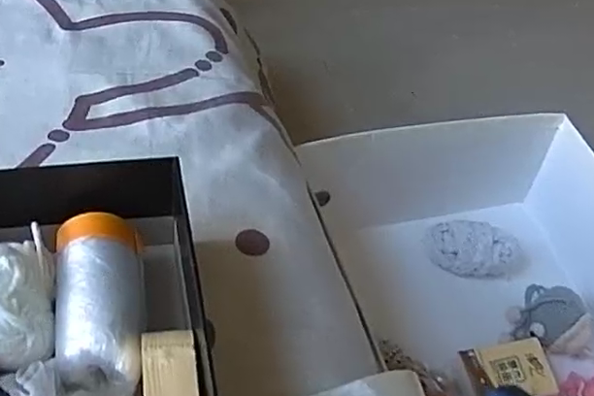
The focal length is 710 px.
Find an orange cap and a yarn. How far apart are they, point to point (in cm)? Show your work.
Orange cap: at (97, 221), depth ≈ 34.8 cm
Yarn: at (6, 279), depth ≈ 30.8 cm
Gap in the image plane ≈ 4.3 cm
Depth gap = 34.8 - 30.8 = 4.0 cm
Total distance = √(gap in the image plane² + depth gap²) = √(4.3² + 4.0²) = 5.9 cm
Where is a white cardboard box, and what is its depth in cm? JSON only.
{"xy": [523, 174], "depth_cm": 61.4}
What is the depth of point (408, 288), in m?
0.57
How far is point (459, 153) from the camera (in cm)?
58.6
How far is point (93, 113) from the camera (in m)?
0.46
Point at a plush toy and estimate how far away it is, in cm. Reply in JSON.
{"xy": [556, 318], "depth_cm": 51.8}
